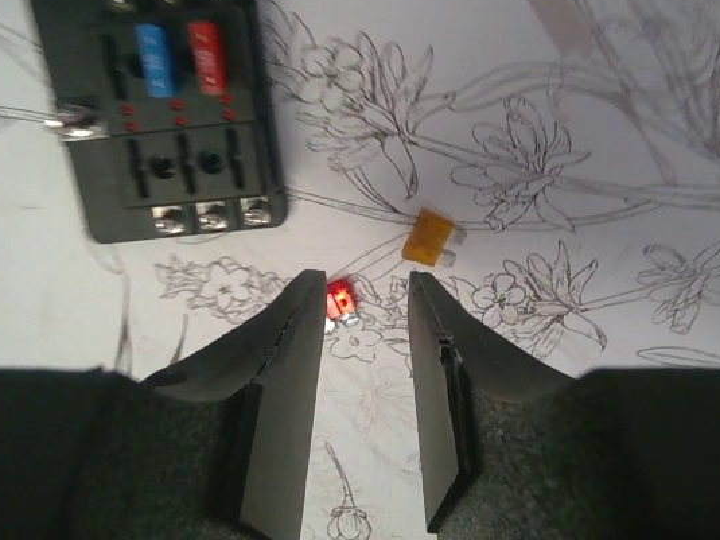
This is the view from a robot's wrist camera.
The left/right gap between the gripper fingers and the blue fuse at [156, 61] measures 54 mm to the left.
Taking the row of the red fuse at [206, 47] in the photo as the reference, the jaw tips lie below it.
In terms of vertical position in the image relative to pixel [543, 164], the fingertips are further down.
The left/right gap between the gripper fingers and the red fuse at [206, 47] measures 40 mm to the left.
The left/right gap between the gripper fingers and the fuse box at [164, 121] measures 57 mm to the left.
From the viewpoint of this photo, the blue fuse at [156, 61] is 143 mm away.
